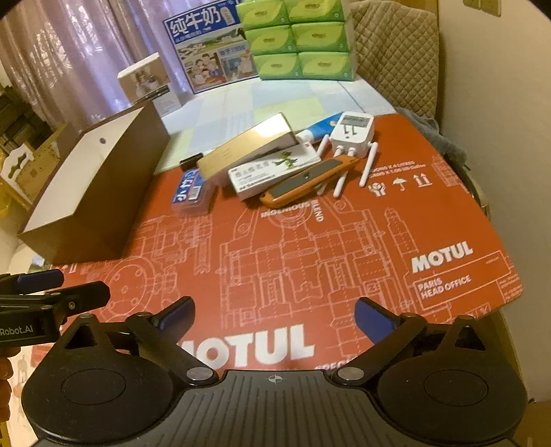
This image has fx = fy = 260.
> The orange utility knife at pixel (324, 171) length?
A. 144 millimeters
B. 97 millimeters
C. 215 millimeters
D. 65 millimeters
A.
